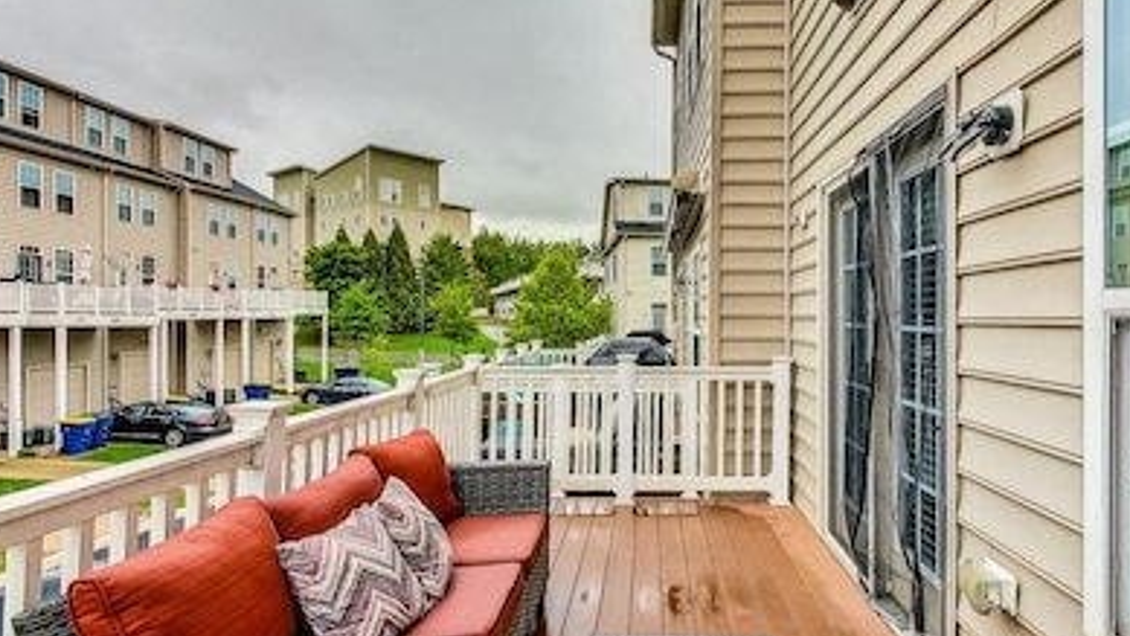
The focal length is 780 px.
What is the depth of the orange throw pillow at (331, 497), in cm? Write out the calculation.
Edges: (275, 525), (378, 471)
True span ~ 38.1 cm
Span in pixels = sqrt((378 - 275)**2 + (525 - 471)**2) = 116 px
Distance from the camera = focal length * true span / span in pixels = 780 * 38.1 / 116 = 256.2 cm
